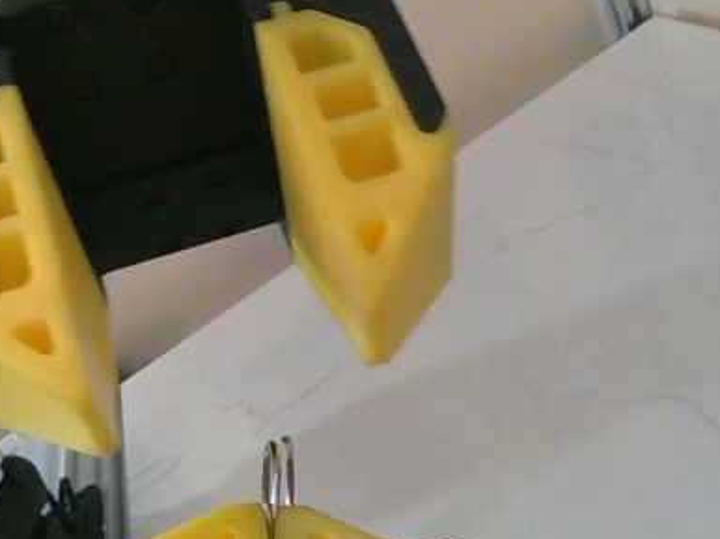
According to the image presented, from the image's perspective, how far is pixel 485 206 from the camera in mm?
717

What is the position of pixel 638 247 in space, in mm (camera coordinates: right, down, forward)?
(209, -17, 585)

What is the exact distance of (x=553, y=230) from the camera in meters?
0.644

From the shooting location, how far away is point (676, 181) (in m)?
0.617

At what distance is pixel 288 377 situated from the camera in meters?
0.671

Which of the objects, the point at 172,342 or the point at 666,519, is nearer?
the point at 666,519

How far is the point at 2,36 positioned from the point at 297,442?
505mm

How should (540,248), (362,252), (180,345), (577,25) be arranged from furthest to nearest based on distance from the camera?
(577,25) → (180,345) → (540,248) → (362,252)

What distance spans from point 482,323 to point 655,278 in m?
0.129

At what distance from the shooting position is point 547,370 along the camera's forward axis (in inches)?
21.19

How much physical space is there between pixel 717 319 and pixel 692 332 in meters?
0.017

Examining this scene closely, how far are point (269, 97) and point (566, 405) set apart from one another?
1.384 ft

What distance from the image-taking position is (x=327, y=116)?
0.424ft

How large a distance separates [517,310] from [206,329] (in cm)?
36.1

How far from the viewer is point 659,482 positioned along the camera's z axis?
0.441 m

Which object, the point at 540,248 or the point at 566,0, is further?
the point at 566,0

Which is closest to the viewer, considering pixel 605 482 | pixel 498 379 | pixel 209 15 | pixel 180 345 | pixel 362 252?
pixel 362 252

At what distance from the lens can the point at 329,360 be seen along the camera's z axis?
0.661 m

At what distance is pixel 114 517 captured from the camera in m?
0.631

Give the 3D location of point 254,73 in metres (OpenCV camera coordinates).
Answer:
(-0.023, -0.042, 0.156)

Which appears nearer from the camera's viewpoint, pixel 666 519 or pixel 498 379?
pixel 666 519

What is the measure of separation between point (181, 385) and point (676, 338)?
465 mm

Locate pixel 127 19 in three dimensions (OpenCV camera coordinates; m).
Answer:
(-0.046, -0.050, 0.141)
